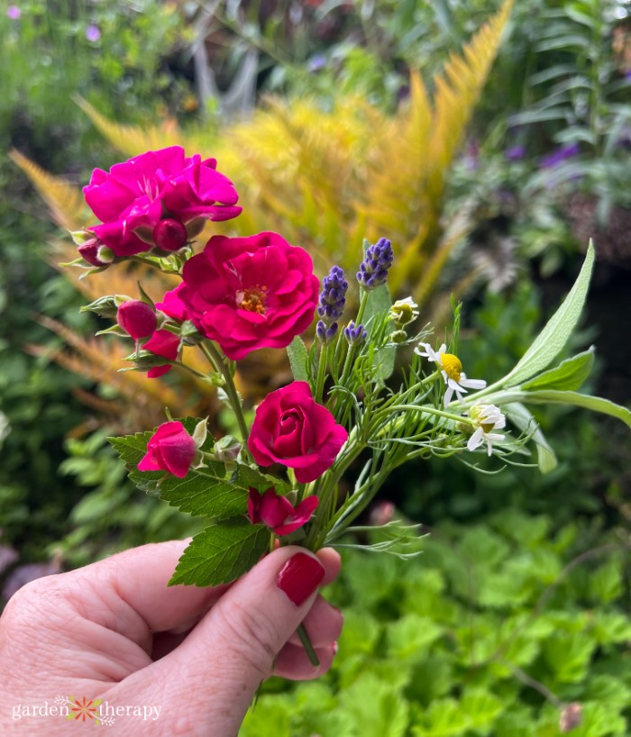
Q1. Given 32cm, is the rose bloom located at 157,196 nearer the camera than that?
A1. yes

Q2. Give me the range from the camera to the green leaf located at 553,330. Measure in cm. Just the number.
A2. 28.9

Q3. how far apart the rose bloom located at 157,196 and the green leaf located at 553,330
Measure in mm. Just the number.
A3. 127

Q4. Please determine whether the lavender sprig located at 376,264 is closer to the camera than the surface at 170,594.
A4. yes

